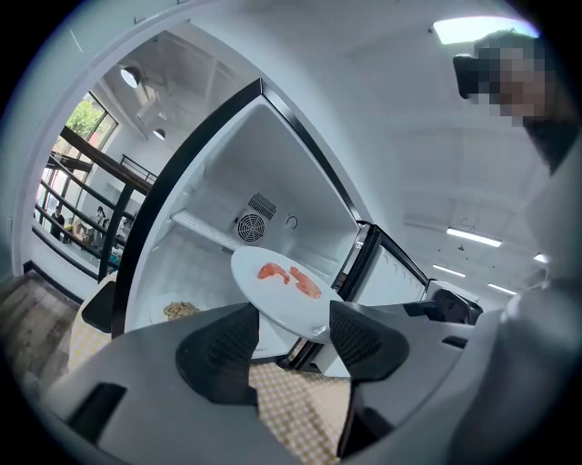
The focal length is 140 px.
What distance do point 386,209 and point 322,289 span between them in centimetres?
299.4

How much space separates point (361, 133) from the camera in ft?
5.082

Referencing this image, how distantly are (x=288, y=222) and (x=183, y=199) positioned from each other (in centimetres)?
34.5

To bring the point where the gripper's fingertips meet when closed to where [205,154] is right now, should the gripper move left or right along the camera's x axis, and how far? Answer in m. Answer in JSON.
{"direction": "left", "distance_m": 0.104}

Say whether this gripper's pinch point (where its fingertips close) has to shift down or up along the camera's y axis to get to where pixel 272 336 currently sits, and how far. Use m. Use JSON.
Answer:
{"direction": "down", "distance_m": 0.240}

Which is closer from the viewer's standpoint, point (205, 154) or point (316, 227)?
point (205, 154)

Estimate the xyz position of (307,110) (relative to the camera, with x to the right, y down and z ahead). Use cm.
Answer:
(14.0, -115.0, 102.0)

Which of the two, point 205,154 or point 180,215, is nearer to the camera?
point 205,154

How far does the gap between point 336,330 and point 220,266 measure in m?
0.368

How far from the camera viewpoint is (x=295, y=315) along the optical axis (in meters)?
0.093

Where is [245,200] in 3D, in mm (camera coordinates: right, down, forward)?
(-130, -93, 364)

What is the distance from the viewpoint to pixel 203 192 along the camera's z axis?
29.1 cm

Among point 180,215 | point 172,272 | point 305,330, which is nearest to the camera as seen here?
point 305,330

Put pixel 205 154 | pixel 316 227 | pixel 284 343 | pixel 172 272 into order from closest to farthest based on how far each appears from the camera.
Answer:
pixel 205 154
pixel 172 272
pixel 284 343
pixel 316 227

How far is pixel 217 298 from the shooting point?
0.364 metres

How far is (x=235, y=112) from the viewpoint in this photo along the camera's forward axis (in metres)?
0.127

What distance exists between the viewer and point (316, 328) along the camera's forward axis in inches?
3.60

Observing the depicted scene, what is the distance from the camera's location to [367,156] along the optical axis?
5.628ft

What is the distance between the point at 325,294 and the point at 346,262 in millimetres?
249

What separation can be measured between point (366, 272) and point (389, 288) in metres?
0.134

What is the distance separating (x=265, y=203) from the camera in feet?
1.324

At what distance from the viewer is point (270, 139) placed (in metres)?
0.200

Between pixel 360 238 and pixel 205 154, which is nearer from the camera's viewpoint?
pixel 205 154

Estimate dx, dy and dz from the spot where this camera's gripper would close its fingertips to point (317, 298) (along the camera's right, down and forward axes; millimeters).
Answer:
(15, 7, 10)

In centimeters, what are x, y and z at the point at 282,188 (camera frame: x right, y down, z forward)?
(-2.9, -12.6, 36.9)

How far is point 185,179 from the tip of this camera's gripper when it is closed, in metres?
0.166

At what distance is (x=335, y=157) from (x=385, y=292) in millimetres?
1422
